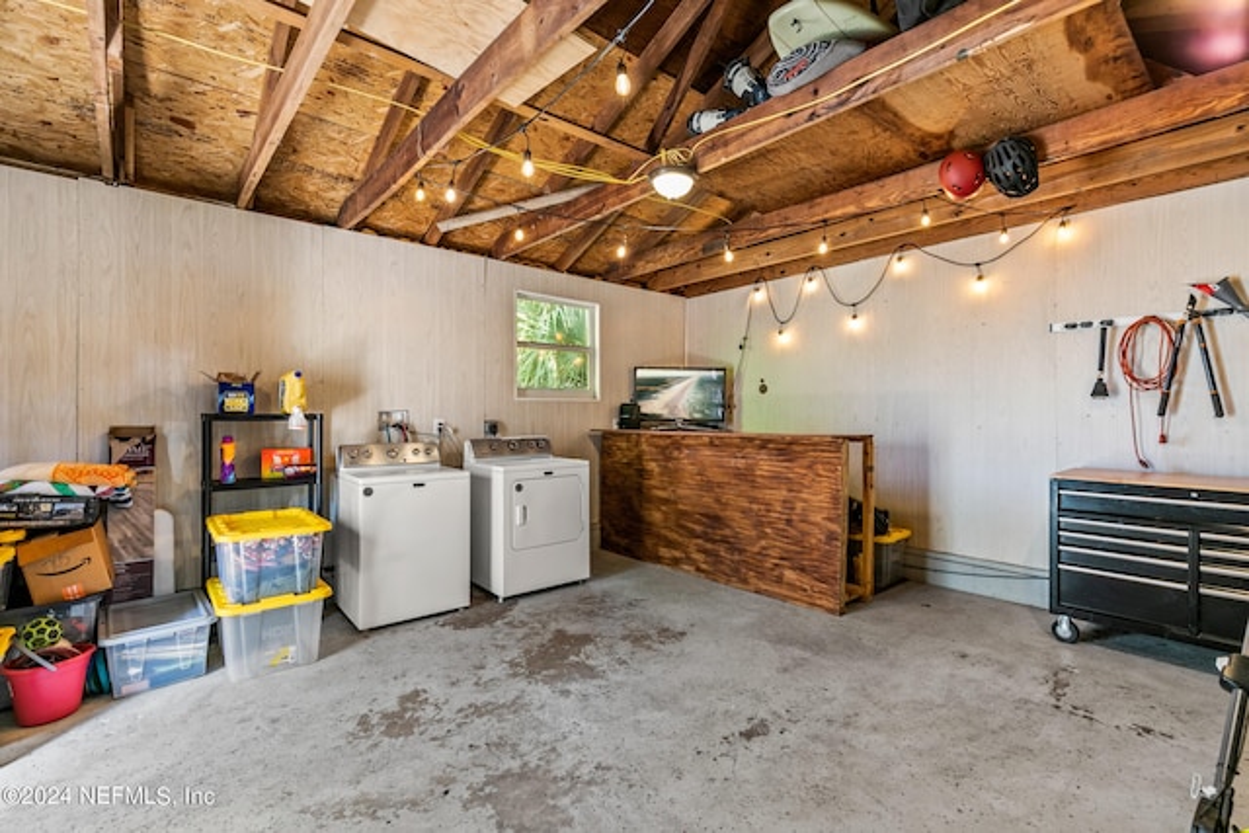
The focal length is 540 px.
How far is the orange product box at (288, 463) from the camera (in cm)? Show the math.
Opposite edges: (260, 465), (315, 462)
Real size ≈ 34.9 cm
Size in the image = sqrt((315 - 260)^2 + (465 - 462)^2) = 55 px
Depth = focal length * real size / size in the image = 540 * 34.9 / 55 = 342.7 cm
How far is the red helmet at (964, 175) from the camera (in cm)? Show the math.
Opposite edges: (962, 150), (962, 200)
Real size ≈ 27.0 cm
Size in the image = 200 - 150 = 50 px
Depth = focal length * real size / size in the image = 540 * 27.0 / 50 = 291.6 cm
